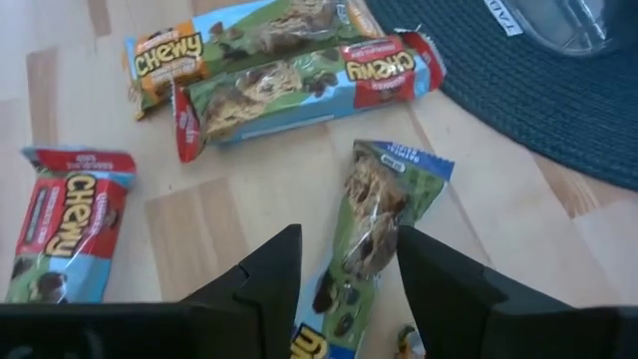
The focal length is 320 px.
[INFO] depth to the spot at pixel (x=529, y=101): 16.3 cm.
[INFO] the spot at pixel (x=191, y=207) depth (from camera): 14.3 cm.
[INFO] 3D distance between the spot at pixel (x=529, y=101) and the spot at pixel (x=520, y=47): 3.4 cm.
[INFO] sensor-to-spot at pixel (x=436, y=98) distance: 16.5 cm.
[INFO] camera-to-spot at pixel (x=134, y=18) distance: 17.9 cm.
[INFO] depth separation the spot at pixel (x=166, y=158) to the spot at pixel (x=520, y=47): 2.4 cm.
